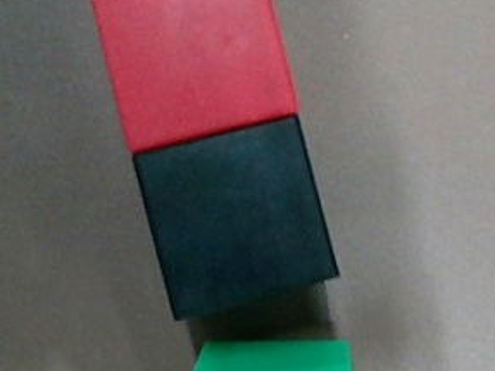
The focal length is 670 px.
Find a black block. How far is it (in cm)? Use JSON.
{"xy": [231, 199], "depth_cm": 13.0}
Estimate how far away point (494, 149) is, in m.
0.176
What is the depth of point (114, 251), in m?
0.166
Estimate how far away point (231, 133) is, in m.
0.131
